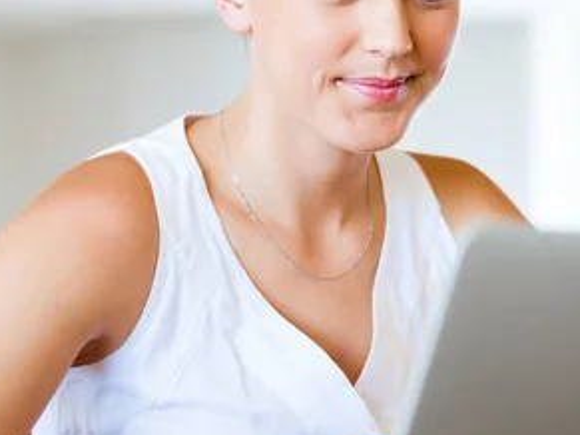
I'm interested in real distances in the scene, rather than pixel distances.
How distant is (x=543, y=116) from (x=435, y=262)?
737cm

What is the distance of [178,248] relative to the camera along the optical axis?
4.28 feet

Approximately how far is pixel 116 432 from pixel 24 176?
8.73 m

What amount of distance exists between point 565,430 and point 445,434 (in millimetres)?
60

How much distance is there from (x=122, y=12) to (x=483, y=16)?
6.75ft

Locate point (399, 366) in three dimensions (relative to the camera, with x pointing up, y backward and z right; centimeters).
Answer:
(-13, -135, 9)

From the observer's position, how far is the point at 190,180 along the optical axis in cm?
136

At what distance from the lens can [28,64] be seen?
9.92 meters

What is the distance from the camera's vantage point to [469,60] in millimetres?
8857

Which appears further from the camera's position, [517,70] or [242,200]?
[517,70]

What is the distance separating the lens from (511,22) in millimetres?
8775

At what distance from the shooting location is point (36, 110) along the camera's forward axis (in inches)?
390

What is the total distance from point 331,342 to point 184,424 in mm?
160

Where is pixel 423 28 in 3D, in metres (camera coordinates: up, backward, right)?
(0.14, -1.20, 0.10)

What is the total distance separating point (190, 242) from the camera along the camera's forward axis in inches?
51.9

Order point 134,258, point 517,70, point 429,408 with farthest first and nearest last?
point 517,70 > point 134,258 > point 429,408

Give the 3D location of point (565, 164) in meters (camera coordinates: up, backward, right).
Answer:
(0.29, -8.85, 1.52)

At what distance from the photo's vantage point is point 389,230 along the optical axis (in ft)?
4.83

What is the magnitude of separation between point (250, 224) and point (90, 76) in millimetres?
8499

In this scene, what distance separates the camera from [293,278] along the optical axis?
1376 millimetres

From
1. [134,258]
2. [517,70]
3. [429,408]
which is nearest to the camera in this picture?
[429,408]

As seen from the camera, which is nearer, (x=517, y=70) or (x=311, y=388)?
(x=311, y=388)
